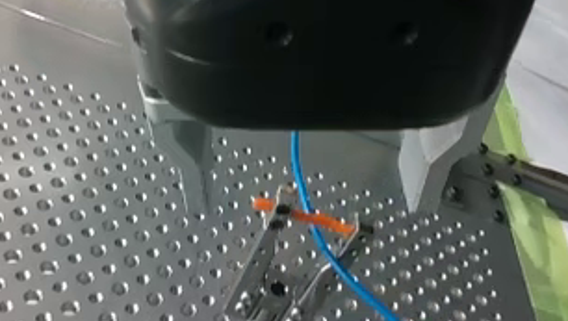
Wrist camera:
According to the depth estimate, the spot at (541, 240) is 47.6 cm from the camera.
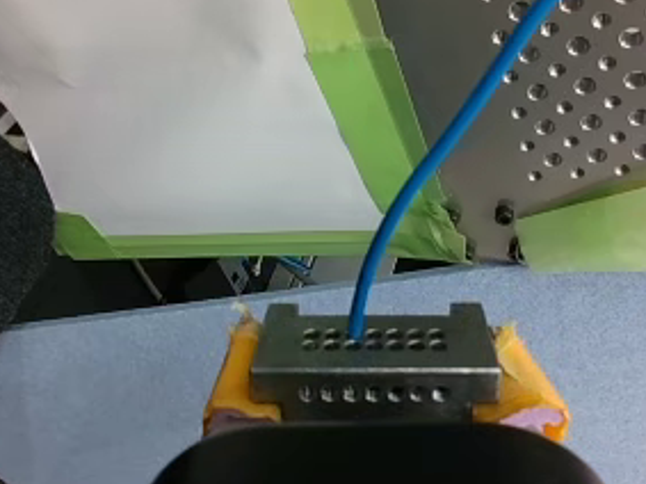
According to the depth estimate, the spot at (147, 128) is 42.0 cm from the camera.
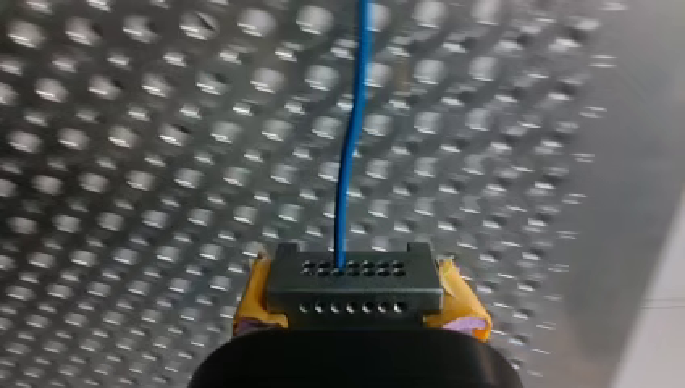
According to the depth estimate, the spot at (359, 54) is 17.3 cm from the camera.
